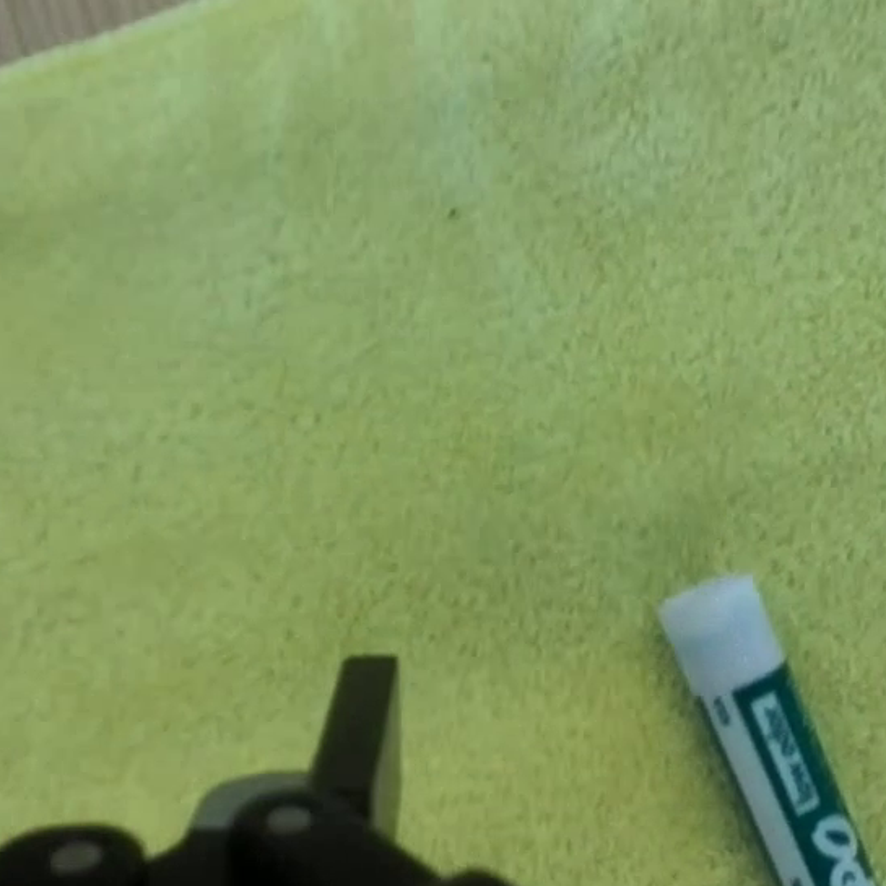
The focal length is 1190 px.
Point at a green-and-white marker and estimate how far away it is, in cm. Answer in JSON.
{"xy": [712, 618], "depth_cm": 21.0}
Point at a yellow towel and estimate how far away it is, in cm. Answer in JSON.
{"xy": [496, 285], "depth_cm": 22.0}
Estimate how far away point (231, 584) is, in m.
0.219
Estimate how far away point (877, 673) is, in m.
0.228
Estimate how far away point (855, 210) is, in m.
0.225
